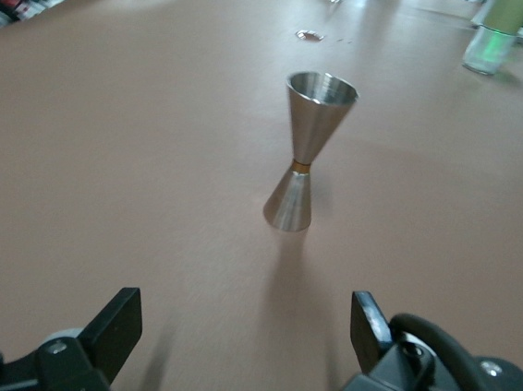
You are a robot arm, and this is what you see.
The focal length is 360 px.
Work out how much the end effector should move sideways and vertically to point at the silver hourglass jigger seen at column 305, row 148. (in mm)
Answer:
Right by 35 mm / up by 72 mm
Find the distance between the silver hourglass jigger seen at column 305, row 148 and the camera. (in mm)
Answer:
250 mm
